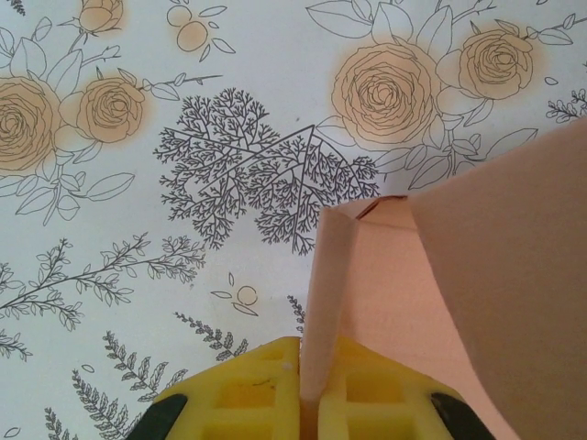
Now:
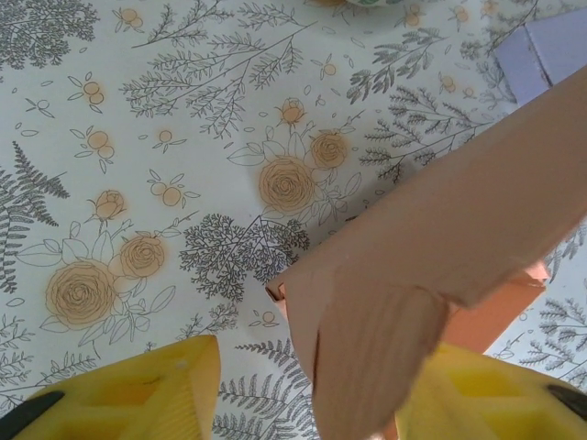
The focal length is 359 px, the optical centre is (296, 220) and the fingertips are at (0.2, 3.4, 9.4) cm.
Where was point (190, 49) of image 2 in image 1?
out of view
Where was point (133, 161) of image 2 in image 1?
out of view
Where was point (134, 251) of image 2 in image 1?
[103, 97]
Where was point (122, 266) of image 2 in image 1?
[79, 111]
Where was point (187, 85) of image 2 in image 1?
out of view
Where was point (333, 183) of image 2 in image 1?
[473, 127]
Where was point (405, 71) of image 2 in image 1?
out of view
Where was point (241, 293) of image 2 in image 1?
[223, 237]
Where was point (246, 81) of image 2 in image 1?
out of view
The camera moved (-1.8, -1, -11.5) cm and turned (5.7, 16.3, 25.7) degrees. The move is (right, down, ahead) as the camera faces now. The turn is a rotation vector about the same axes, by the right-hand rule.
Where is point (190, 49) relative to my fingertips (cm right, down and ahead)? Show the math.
In image 1: out of view, so can't triangulate
Estimated depth ≈ 25.7 cm
Right of the camera ≈ -7.7 cm
Down from the camera ≈ -12.4 cm
From the fingertips = (right, down, depth) − fingertips = (-7.7, -12.4, 25.7) − (0.2, 3.4, 9.4) = (-7.9, -15.8, 16.3) cm
Between the fingers? no
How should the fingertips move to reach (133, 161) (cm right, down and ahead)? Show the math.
In image 1: out of view, so can't triangulate
Estimated depth ≈ 23.7 cm
Right of the camera = (x − centre x) × depth ÷ focal length = (133 − 296) × 23.7 ÷ 359 = -10.8 cm
Down from the camera = (y − centre y) × depth ÷ focal length = (161 − 220) × 23.7 ÷ 359 = -3.9 cm
From the fingertips = (right, down, depth) − fingertips = (-10.8, -3.9, 23.7) − (0.2, 3.4, 9.4) = (-11.0, -7.3, 14.3) cm
Between the fingers? no
